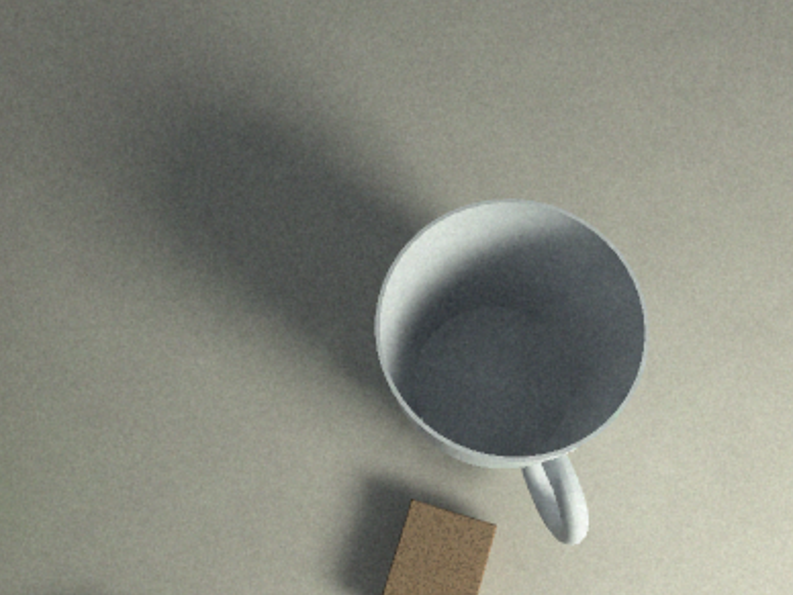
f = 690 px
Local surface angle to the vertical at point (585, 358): 7 deg
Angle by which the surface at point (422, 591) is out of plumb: 90 deg
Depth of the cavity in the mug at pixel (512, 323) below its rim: 98 millimeters
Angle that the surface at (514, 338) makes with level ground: 0 deg
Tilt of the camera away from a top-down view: 19 deg
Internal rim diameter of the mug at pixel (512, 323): 94 millimeters
